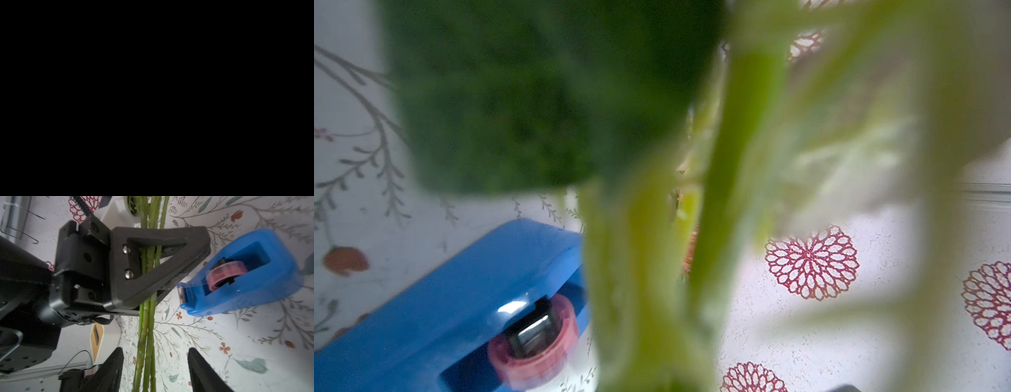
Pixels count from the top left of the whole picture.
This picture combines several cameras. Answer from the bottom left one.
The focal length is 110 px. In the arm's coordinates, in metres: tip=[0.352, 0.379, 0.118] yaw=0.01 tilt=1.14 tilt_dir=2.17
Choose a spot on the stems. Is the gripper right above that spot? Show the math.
Stems: pixel (145, 331)
Where the gripper would land: (156, 354)
Error right in the picture ~ -0.001 m
Error up in the picture ~ 0.017 m
Picture right, in the arm's axes = (cos(yaw), sin(yaw)) = (cos(0.01), sin(0.01)) = (1.000, 0.010)
Picture up, in the arm's axes = (-sin(yaw), cos(yaw)) = (-0.010, 1.000)
Move = error right * picture right + error up * picture up = -0.001 * (1.000, 0.010) + 0.017 * (-0.010, 1.000) = (-0.001, 0.017) m
Target = tip + move = (0.352, 0.379) + (-0.001, 0.017) = (0.351, 0.396) m
Length of the move = sqrt((-0.001)**2 + 0.017**2) = 0.017 m
Lined up (within 0.02 m)? 0.017 < 0.02, so yes
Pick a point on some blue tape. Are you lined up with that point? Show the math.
Blue tape: pixel (254, 290)
Where the gripper would land: (156, 354)
Error right in the picture ~ 0.068 m
Error up in the picture ~ 0.048 m
Picture right, in the arm's axes = (cos(yaw), sin(yaw)) = (cos(0.01), sin(0.01)) = (1.000, 0.010)
Picture up, in the arm's axes = (-sin(yaw), cos(yaw)) = (-0.010, 1.000)
Move = error right * picture right + error up * picture up = 0.068 * (1.000, 0.010) + 0.048 * (-0.010, 1.000) = (0.068, 0.049) m
Target = tip + move = (0.352, 0.379) + (0.068, 0.049) = (0.420, 0.428) m
Length of the move = sqrt(0.068**2 + 0.049**2) = 0.084 m
Lined up (within 0.02 m)? 0.084 >= 0.02, so no
